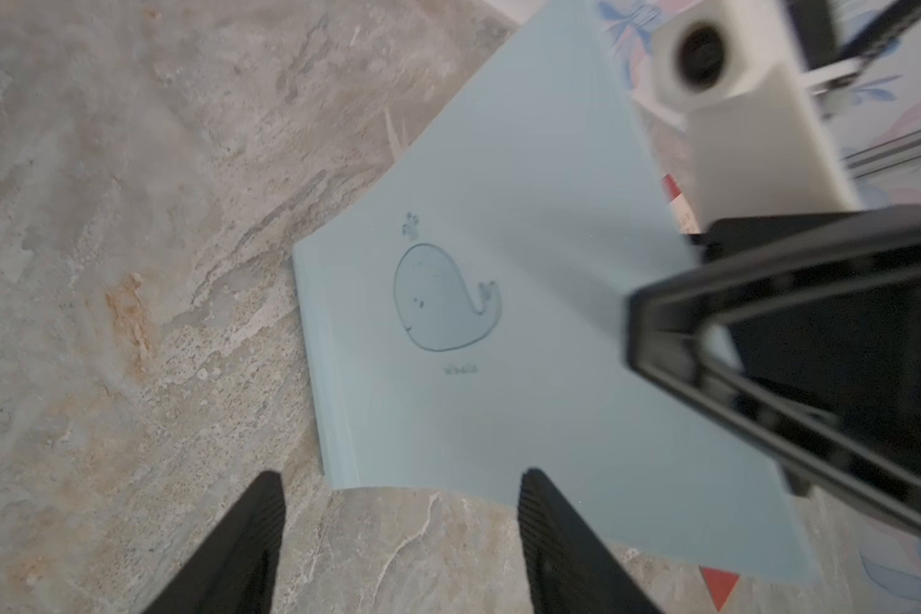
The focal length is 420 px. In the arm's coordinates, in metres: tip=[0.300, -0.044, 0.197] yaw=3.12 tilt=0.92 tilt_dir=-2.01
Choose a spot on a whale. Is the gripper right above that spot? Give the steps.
Whale: pixel (440, 299)
Going straight down, the gripper lands at: (255, 439)
Gap right in the image ≈ 0.045 m
Gap up in the image ≈ 0.056 m
Image right, in the arm's axes = (cos(yaw), sin(yaw)) = (cos(3.12), sin(3.12)) = (-1.000, 0.022)
Image up, in the arm's axes = (-sin(yaw), cos(yaw)) = (-0.022, -1.000)
Move = gap right · image right + gap up · image up = 0.045 · (-1.000, 0.022) + 0.056 · (-0.022, -1.000) = (-0.046, -0.055) m
Goal = tip + move = (0.300, -0.044) + (-0.046, -0.055) = (0.254, -0.099) m
Length of the move = √((-0.046)² + (-0.055)²) = 0.072 m
Lined up (within 0.02 m)? 0.072 ≥ 0.02, so no
